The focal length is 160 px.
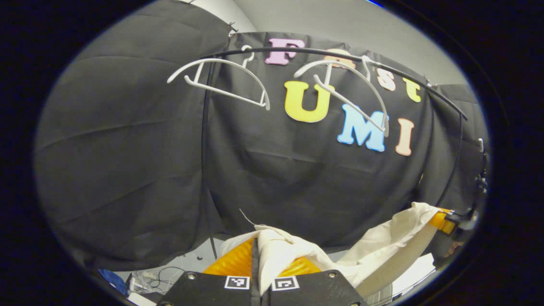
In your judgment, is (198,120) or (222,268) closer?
(222,268)

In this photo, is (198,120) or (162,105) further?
(198,120)

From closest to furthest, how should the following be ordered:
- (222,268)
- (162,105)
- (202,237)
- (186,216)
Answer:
1. (222,268)
2. (162,105)
3. (186,216)
4. (202,237)

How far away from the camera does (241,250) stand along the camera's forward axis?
101 millimetres

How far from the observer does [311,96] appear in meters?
0.911

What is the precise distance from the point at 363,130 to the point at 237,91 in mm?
864

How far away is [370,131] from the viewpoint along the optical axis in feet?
2.749

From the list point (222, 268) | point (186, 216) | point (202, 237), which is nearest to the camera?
point (222, 268)

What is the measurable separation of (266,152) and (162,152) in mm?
627

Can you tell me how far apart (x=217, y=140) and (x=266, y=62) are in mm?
717

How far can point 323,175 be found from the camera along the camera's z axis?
960mm

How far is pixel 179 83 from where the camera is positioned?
664 millimetres

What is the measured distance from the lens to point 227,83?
90.9 cm

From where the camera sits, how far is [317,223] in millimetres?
1036

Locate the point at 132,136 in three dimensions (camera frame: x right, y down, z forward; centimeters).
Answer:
(-60.8, -9.7, 46.1)

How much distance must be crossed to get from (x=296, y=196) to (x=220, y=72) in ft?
3.670

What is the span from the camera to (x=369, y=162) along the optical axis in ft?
2.835

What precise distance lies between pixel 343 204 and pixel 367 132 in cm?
58.5

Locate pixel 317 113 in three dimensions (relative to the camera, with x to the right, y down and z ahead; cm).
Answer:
(29.0, -28.4, 91.3)

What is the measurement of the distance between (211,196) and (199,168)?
314 mm

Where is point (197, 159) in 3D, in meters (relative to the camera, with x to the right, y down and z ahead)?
(-0.484, 0.045, 0.916)

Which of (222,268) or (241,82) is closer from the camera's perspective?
(222,268)

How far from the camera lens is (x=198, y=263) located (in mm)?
726
